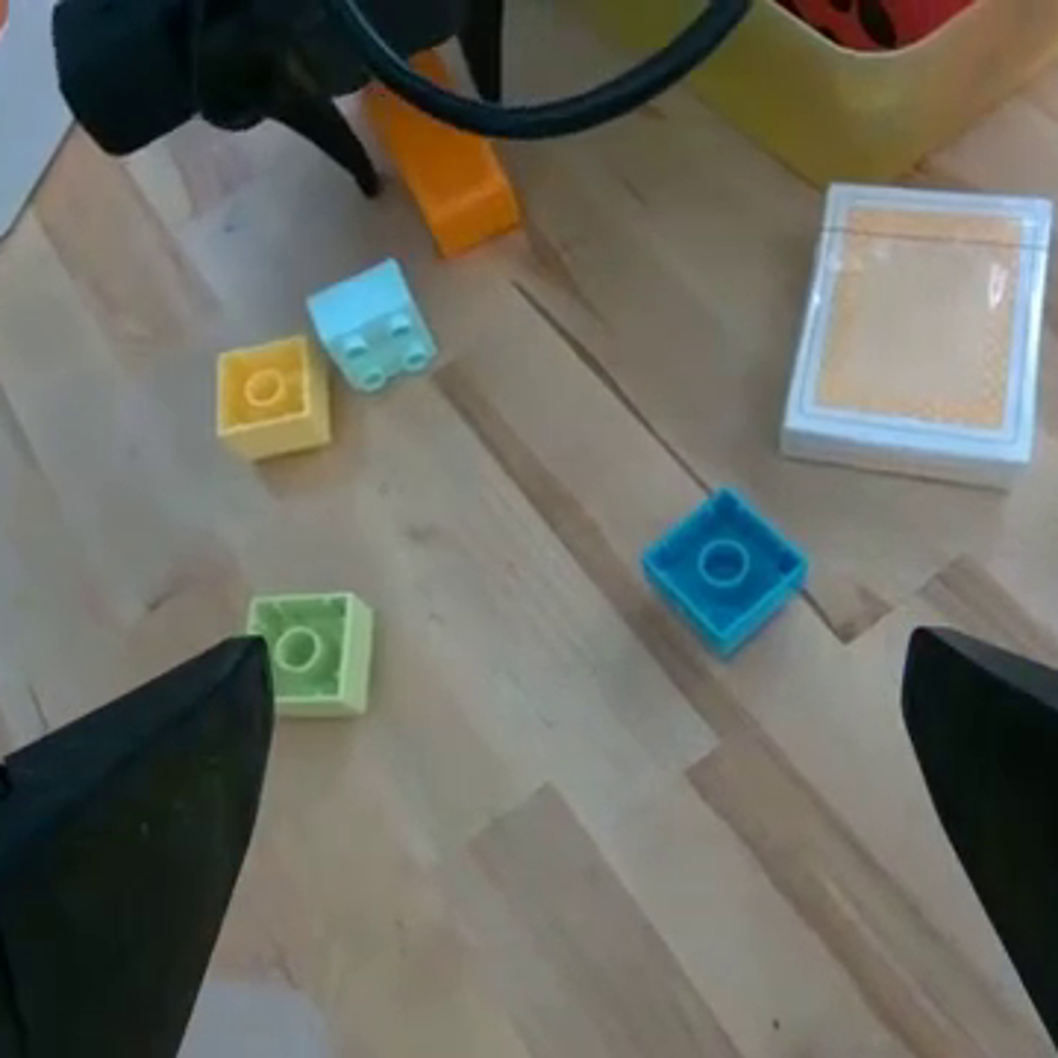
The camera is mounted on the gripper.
A box must be placed so both the blue block at pixel (724, 568) and the light-blue block at pixel (371, 327) are to its left in the image. Which one should it sit just beside, the blue block at pixel (724, 568) or the light-blue block at pixel (371, 327)?
the blue block
A horizontal scan of the image sees the light-blue block at pixel (371, 327) before the blue block at pixel (724, 568). At which edge, left or right, does the scan finish?
right
Would a gripper entering from the right border of the photo reach the yellow block at pixel (274, 380) sooner than one entering from the left border?
no
